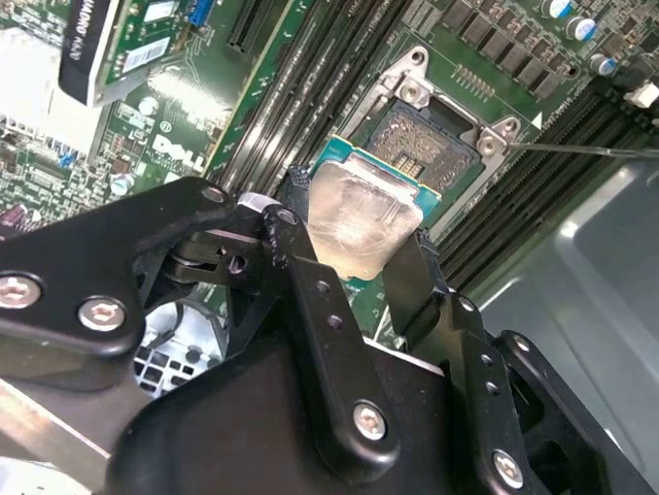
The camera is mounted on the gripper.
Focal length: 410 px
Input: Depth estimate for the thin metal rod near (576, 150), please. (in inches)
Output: 7.3in.
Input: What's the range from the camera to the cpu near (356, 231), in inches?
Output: 5.9in.
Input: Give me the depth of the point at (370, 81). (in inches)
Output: 7.1in.
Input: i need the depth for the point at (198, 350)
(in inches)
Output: 12.0in.
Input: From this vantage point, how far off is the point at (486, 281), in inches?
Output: 9.6in.
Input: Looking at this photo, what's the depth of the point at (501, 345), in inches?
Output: 4.3in.
